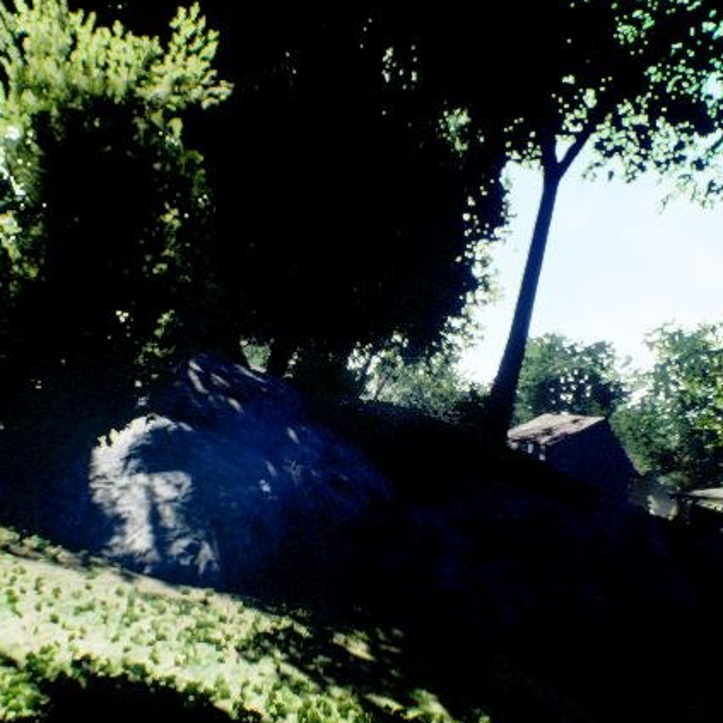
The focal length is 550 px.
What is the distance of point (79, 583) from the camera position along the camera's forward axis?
5.64 meters

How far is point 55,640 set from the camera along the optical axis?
4287 mm

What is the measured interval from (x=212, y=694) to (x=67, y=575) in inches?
105

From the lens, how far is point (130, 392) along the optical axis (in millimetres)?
4307

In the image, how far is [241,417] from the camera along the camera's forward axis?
903 cm

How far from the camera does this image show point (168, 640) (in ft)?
16.2

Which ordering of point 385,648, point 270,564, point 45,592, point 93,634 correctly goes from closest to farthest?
1. point 93,634
2. point 45,592
3. point 385,648
4. point 270,564

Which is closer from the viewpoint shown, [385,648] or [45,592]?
[45,592]

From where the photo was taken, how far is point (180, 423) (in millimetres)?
8082

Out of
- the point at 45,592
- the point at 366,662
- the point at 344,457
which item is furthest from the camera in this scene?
the point at 344,457

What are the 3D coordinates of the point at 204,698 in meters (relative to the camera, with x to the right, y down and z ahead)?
(-1.27, 2.71, 4.06)

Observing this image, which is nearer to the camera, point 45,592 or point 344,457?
point 45,592

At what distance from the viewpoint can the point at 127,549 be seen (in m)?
6.57

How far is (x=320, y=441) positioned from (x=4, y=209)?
6456mm

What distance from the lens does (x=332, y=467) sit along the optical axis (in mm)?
8820

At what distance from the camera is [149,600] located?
5.70 metres

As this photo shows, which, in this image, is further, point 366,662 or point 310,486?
point 310,486

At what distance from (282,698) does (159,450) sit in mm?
4140

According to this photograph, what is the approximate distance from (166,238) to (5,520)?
452cm

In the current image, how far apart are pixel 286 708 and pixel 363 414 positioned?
7149 mm

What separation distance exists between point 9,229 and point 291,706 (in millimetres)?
4723

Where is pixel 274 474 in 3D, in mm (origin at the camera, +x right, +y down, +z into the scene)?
(-1427, 1848, 8561)

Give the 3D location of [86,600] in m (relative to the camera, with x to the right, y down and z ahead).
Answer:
(-2.85, 2.48, 5.27)
